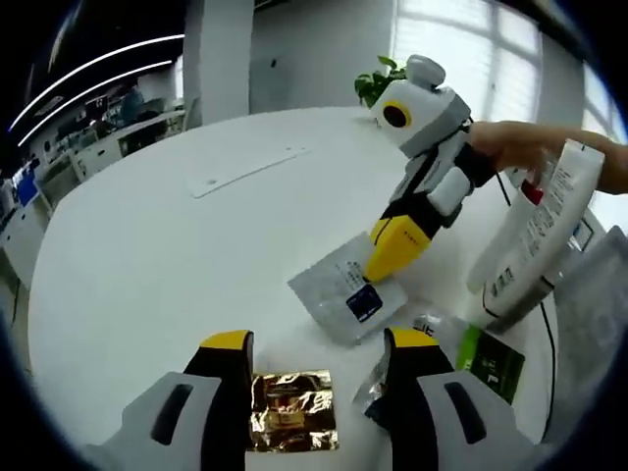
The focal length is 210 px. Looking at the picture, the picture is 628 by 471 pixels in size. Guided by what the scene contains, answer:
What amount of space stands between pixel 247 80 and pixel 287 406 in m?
3.117

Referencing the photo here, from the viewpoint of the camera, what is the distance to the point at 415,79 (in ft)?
0.393

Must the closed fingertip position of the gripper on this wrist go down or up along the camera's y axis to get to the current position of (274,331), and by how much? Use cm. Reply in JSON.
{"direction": "down", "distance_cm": 2.3}

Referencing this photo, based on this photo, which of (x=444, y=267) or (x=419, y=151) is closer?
(x=419, y=151)

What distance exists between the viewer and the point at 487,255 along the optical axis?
8.85 inches

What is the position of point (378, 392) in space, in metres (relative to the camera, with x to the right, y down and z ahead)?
(0.041, 0.108, 0.109)

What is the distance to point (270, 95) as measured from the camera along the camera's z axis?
8.657 feet

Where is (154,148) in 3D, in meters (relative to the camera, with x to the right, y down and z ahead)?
(-0.564, -0.300, 0.503)

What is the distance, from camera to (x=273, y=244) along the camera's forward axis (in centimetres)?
21.5

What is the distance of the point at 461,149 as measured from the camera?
0.113 m

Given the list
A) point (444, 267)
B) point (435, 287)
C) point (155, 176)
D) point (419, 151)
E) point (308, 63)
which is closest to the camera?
point (419, 151)

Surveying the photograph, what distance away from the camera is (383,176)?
14.62 inches

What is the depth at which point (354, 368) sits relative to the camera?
0.126 m

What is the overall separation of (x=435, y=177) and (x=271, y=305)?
160 mm

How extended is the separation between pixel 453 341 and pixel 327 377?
0.113 m

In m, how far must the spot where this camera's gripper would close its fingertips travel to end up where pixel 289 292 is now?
0.054

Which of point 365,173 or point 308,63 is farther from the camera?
point 308,63

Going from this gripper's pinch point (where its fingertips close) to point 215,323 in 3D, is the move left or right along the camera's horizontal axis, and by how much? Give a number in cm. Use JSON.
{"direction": "left", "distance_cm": 8.1}

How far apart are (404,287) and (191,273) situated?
8.21 inches

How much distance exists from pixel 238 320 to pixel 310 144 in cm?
44.4

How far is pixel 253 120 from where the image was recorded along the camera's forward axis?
74.5cm

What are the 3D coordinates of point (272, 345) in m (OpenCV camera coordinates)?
(-0.034, 0.082, 0.136)

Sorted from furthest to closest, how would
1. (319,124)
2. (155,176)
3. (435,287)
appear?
(319,124)
(155,176)
(435,287)

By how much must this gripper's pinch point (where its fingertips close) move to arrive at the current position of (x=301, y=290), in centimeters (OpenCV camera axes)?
(-0.8, -1.4, 0.9)

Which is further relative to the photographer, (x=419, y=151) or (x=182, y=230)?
(x=182, y=230)

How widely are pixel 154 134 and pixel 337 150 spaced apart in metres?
2.894

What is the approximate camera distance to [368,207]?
0.926ft
